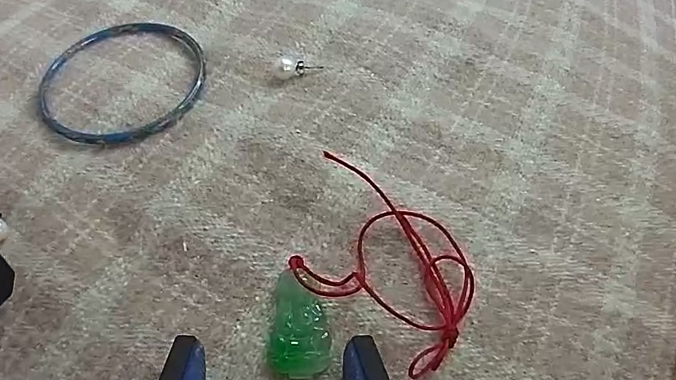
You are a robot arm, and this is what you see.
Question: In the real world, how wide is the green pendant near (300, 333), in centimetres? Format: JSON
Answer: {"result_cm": 1.5}

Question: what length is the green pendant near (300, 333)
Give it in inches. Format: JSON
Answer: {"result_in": 0.9}

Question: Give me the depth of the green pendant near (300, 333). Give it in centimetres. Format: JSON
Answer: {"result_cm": 13.0}

